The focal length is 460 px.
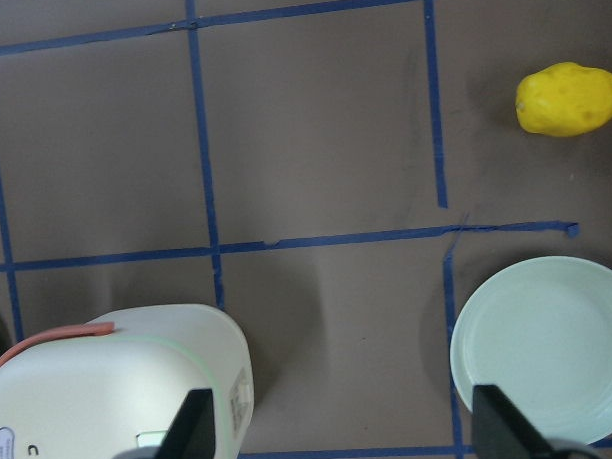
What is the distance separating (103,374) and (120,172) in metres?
0.245

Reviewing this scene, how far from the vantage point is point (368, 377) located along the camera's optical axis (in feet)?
1.636

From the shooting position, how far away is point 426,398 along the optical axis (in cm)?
49.5

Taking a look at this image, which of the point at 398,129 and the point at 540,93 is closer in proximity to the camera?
the point at 540,93

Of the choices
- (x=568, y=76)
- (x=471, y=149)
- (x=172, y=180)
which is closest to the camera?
(x=568, y=76)

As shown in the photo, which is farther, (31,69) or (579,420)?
(31,69)

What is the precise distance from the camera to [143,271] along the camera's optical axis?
512 millimetres

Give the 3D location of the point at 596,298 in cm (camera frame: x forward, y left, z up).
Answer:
(46.2, -29.3, -7.0)

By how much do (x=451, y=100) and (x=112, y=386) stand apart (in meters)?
0.398

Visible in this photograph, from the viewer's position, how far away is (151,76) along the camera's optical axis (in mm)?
492

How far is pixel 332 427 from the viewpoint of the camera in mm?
507

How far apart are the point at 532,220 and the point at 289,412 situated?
32.9 centimetres

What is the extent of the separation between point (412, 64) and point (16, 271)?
0.490 m

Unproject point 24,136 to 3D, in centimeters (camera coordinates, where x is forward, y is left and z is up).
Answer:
(50.9, 31.0, 10.2)

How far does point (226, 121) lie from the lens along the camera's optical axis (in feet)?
1.604

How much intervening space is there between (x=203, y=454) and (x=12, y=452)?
0.314m

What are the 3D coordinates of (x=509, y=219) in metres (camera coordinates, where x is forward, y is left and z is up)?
(0.471, -0.208, 0.010)

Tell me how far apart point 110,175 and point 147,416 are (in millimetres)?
280

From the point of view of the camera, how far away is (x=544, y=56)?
0.454 metres

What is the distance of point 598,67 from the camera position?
1.478 ft

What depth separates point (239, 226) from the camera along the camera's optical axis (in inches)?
19.59

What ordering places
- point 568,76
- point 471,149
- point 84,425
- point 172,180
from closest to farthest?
1. point 84,425
2. point 568,76
3. point 471,149
4. point 172,180

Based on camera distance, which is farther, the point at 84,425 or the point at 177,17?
the point at 177,17
